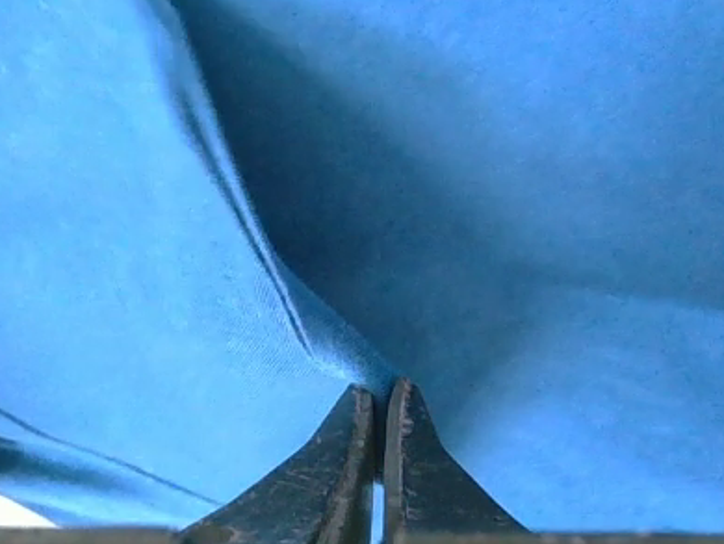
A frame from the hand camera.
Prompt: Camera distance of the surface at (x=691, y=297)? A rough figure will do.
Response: About 15 centimetres from the camera.

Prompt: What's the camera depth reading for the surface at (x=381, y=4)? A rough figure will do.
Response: The depth is 15 centimetres.

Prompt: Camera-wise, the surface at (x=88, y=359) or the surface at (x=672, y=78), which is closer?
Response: Closer: the surface at (x=672, y=78)

